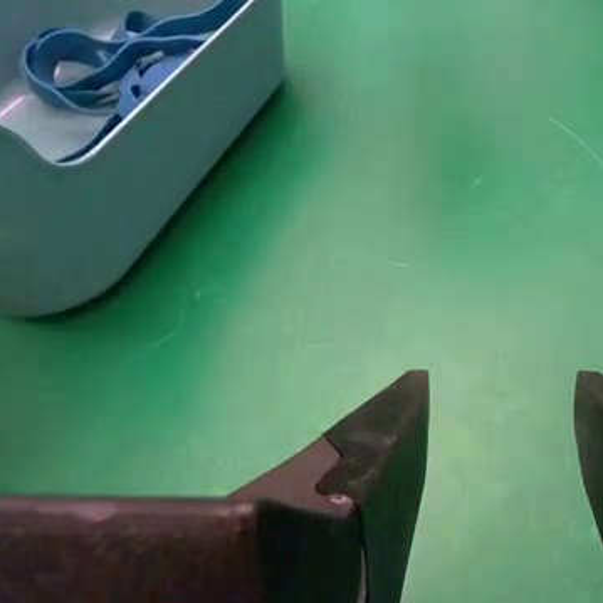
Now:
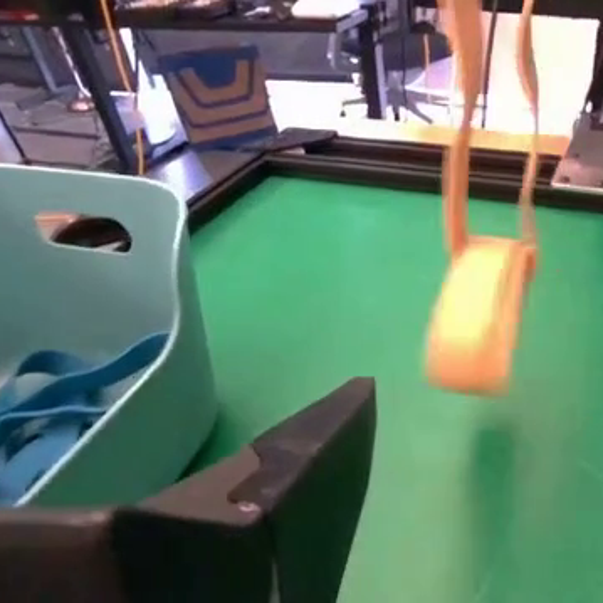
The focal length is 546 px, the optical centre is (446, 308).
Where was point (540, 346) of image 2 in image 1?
[538, 49]
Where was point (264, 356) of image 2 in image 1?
[316, 38]
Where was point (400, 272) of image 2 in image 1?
out of view
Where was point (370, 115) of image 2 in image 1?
out of view
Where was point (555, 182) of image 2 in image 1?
out of view
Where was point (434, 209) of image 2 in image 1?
out of view
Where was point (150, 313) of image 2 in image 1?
out of view
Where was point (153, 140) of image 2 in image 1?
out of view
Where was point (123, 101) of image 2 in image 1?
out of view
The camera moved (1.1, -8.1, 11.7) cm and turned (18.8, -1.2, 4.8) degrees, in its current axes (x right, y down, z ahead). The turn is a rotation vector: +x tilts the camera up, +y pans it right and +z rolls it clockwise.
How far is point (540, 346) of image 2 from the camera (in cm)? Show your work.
In image 1: (538, 49)
Lens distortion: small
With the camera's turn undone = (538, 49) rotated by (-18.8, 1.2, -4.8) degrees = (528, 238)
Disparity in y = 238 − 346 = -108 px
Pixels from centre = 238 − 308 = -70 px
Depth = (focal length × move down − pixels from centre × move ahead) / disparity = (546 × (-8.1) − (-70) × 11.7) / (-108) = (-4422.6 − (-819)) / (-108) = -3603.6 / (-108) = 33.4 cm
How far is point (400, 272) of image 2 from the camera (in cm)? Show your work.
In image 1: out of view, so can't triangulate
Depth ≈ 38.8 cm
